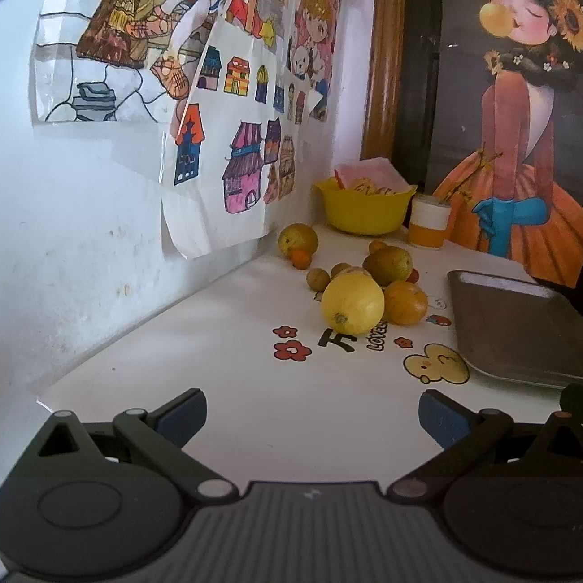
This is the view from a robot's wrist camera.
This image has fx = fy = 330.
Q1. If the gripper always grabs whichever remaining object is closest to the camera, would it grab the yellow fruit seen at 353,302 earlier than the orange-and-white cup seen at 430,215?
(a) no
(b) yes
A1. b

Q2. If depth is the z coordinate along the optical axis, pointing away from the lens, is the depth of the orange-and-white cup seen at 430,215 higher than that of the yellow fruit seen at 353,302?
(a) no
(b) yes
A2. b

